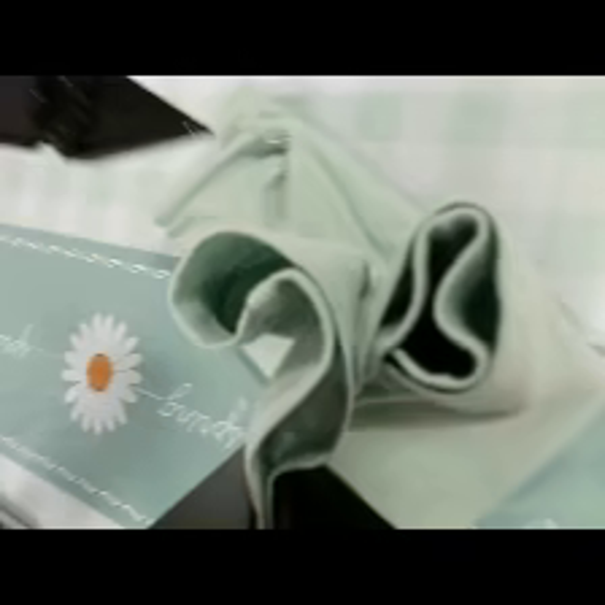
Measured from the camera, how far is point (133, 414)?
604 mm

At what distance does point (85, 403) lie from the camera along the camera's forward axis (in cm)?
64.6

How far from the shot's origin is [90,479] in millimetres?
628

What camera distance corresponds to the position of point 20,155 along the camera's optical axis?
761mm

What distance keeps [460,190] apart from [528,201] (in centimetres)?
4.8

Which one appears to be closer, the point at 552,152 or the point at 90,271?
the point at 552,152

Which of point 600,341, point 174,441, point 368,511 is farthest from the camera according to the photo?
point 174,441

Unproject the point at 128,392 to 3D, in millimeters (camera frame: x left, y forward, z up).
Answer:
(133, 612, -56)

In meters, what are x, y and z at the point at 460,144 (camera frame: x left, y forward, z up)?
(-0.143, 0.447, 0.139)

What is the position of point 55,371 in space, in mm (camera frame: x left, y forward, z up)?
(227, 679, -38)

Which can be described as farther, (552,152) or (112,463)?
(112,463)

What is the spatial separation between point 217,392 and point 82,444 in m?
0.19

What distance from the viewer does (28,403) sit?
69.9cm

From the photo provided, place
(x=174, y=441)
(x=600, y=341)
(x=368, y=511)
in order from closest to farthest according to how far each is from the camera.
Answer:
1. (x=368, y=511)
2. (x=600, y=341)
3. (x=174, y=441)

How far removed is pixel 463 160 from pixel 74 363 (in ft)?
1.44

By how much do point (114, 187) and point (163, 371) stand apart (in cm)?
21.3

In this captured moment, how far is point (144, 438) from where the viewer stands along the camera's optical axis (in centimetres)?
59.2

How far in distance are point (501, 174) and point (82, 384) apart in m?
0.45

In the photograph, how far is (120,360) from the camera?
624mm

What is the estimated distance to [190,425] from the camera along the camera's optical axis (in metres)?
0.56

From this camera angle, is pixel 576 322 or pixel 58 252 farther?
pixel 58 252

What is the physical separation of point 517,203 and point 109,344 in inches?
15.98

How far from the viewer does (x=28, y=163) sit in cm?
74.9
